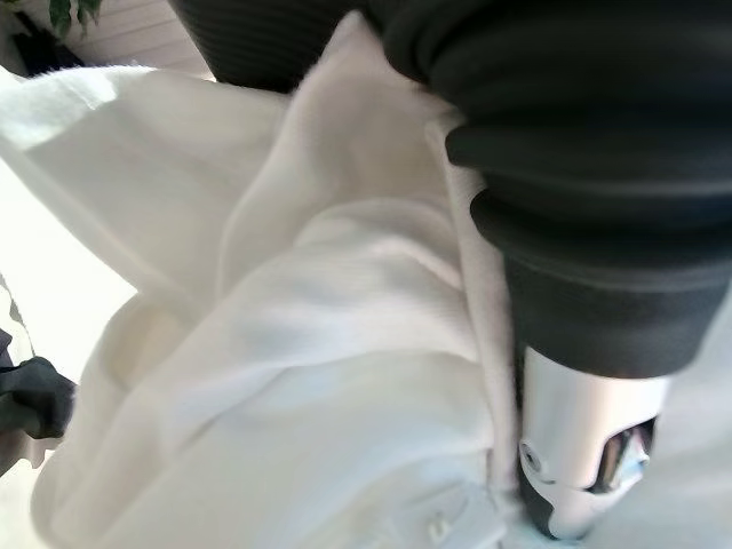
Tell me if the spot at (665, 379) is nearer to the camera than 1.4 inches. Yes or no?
no
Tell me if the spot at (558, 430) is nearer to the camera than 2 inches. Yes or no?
no
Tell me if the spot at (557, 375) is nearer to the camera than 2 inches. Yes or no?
no
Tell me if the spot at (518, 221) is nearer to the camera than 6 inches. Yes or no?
yes
